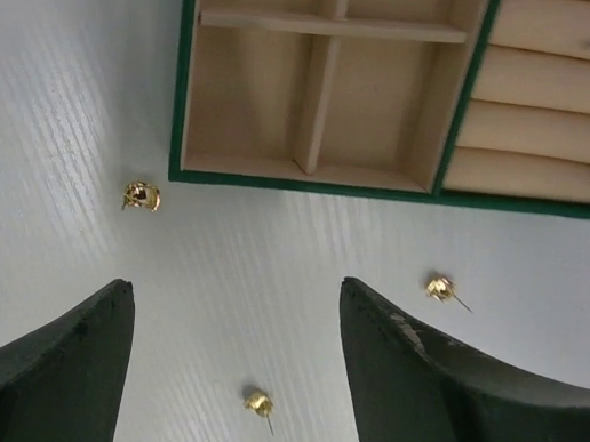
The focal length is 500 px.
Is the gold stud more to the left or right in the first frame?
Left.
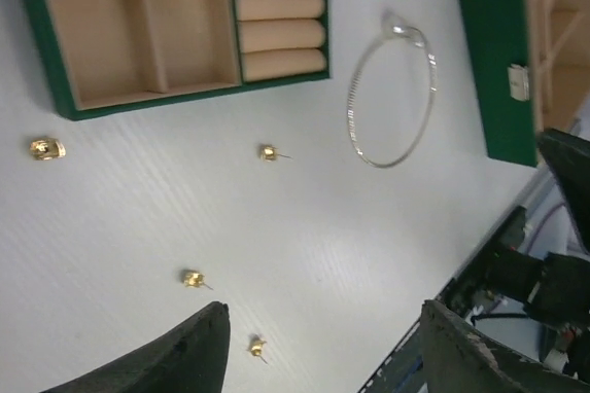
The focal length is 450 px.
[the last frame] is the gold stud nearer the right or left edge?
Left.
